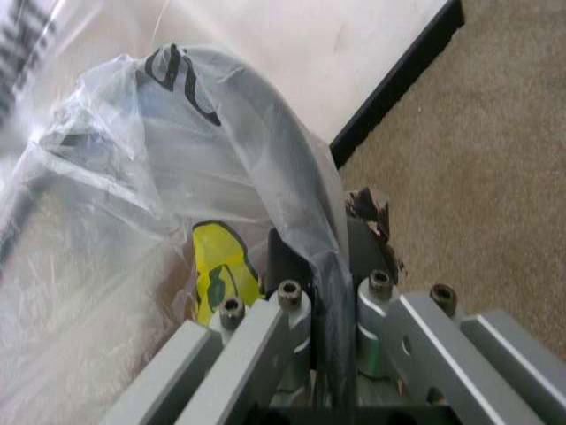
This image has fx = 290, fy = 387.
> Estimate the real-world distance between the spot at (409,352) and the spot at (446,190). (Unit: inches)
16.2 in.
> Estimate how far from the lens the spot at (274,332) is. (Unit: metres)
0.075 m.
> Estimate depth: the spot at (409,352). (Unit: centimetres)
7.8 cm.
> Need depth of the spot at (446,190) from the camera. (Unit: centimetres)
42.5 cm.
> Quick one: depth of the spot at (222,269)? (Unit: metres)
0.146 m.
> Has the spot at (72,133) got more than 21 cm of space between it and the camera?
No.
